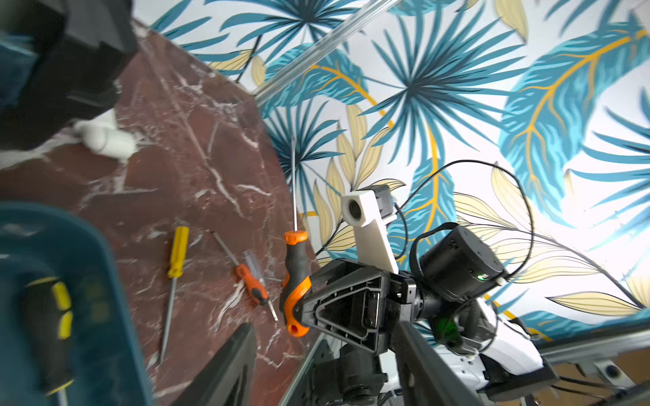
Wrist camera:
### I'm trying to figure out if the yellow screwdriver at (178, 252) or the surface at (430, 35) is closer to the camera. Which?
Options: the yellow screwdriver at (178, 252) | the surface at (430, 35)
the yellow screwdriver at (178, 252)

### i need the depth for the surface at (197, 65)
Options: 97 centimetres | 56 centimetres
56 centimetres

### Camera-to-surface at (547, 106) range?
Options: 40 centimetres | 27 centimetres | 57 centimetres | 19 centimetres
57 centimetres

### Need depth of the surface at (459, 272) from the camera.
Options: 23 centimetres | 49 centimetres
23 centimetres

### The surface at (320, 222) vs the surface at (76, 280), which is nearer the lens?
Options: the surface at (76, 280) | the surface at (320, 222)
the surface at (76, 280)

